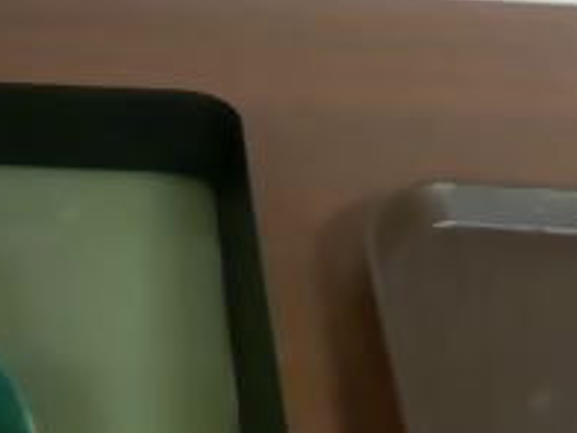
1. Estimate, in the real 3D scene, the distance from the spot at pixel [304, 278] to the spot at pixel [316, 116]. Measure in inches.
5.0 inches
2. Would you say the spot at pixel [390, 219] or the spot at pixel [466, 384] is farther from the camera?
the spot at pixel [390, 219]
3. the spot at pixel [257, 369] further from lens than the spot at pixel [569, 184]
Write 1 for yes and 0 for no.
0
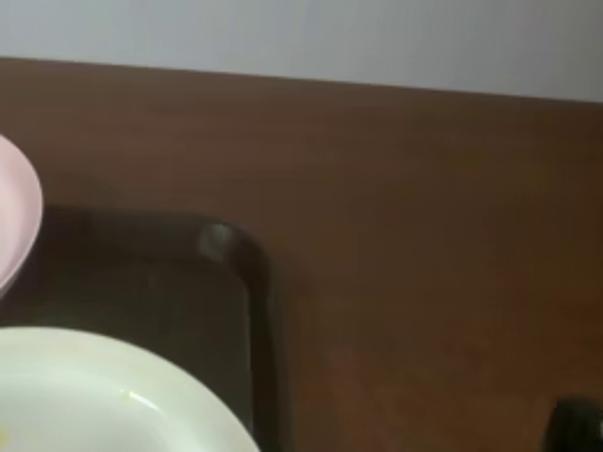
4. Estimate, in the real 3D scene, the distance from the spot at pixel [38, 409] to the spot at pixel [270, 128]. Measure in inches.
11.7 inches
5. Would you say the spot at pixel [344, 388] or the spot at pixel [411, 179] is farther from the camera?
the spot at pixel [411, 179]
6. the spot at pixel [96, 253] further from lens than the spot at pixel [38, 409]
Write 1 for yes and 0 for no.
1
